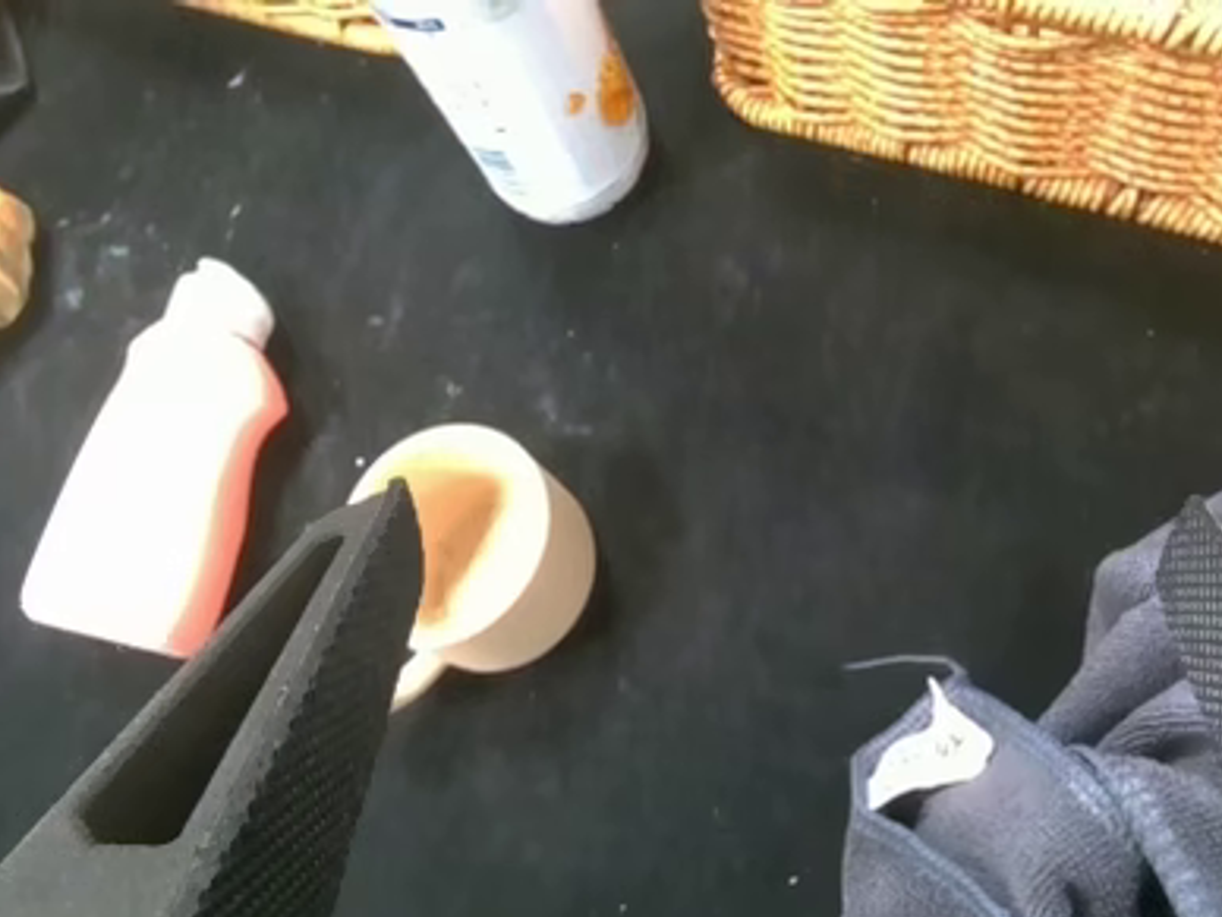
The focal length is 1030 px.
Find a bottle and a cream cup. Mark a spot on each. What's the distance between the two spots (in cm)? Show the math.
Bottle: at (137, 553), depth: about 27.7 cm
Cream cup: at (508, 540), depth: about 23.7 cm
Difference in the image plane: about 11.0 cm
Depth difference = 27.7 - 23.7 = 4.0 cm
Straight-line distance = sqrt(difference in the image plane^2 + depth difference^2) = sqrt(11.0^2 + 4.0^2) = 11.7 cm
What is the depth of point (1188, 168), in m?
0.232
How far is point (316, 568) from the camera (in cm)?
10.9
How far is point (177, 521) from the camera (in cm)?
27.9
